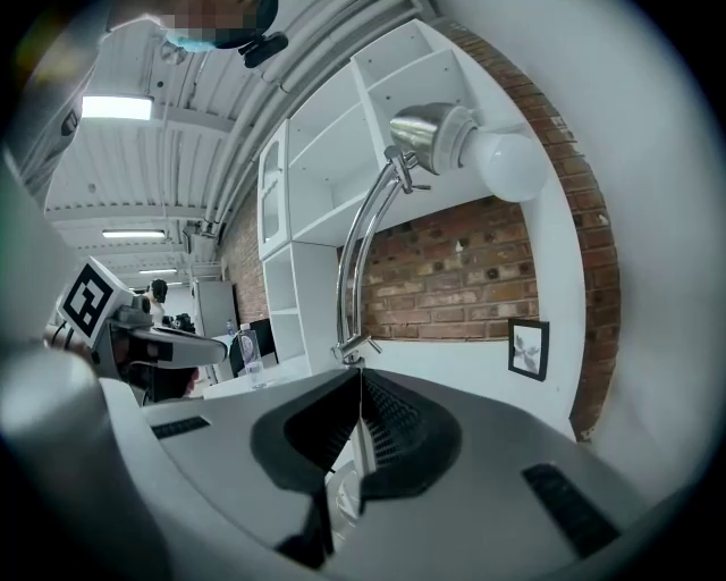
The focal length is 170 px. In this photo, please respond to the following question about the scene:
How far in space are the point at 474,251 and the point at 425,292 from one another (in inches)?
8.60

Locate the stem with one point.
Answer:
(361,254)

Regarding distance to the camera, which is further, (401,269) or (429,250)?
(401,269)

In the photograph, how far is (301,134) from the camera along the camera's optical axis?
2.096 feet

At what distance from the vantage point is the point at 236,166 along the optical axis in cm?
130.1

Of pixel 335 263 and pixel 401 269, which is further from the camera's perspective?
pixel 335 263

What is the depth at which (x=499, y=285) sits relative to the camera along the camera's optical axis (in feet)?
1.484

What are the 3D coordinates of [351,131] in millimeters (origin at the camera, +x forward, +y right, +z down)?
(455, -42, -520)

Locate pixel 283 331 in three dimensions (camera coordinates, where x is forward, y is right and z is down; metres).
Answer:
(0.755, -0.383, 0.215)

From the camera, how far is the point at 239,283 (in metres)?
2.104

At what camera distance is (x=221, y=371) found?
3.416 ft

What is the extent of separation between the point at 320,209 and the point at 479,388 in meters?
0.842

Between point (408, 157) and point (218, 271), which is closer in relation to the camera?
point (408, 157)

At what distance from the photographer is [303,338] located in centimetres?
56.5

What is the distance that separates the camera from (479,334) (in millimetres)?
498

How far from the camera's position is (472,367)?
445 millimetres

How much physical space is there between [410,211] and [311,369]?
618mm

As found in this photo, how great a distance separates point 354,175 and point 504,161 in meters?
0.734
